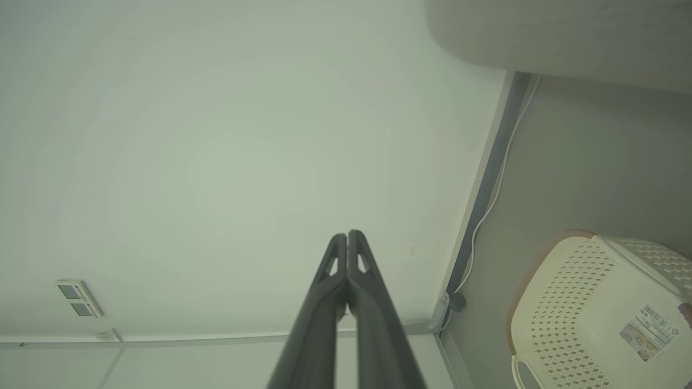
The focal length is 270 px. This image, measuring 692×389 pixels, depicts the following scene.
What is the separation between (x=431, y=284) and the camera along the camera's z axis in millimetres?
947

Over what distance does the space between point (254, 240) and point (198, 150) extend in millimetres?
287

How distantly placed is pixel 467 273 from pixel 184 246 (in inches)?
35.82

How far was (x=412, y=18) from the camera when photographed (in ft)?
1.88

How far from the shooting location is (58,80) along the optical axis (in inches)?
20.94

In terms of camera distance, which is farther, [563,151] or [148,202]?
[148,202]

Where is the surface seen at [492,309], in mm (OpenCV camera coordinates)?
(441, 282, 782)

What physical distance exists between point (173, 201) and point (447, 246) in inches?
32.49

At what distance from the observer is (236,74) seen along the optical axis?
0.58 metres

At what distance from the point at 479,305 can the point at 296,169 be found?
0.72 m

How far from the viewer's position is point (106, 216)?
2.270 ft

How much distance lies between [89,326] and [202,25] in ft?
3.40

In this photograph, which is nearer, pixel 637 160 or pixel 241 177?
pixel 637 160

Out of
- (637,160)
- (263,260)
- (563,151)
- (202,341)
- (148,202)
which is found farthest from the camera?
(202,341)

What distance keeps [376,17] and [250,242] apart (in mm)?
656

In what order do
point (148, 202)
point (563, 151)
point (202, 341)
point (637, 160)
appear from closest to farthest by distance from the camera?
point (637, 160) < point (563, 151) < point (148, 202) < point (202, 341)

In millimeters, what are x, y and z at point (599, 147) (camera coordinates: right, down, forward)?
(467, -124, 468)

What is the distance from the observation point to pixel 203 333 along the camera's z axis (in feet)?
3.08

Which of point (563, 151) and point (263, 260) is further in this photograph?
point (263, 260)

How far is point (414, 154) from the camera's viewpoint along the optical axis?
28.28 inches

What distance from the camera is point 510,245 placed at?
71.1 cm

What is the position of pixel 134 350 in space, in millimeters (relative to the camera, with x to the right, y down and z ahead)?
(-779, 504, 953)

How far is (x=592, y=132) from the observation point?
48.2 cm
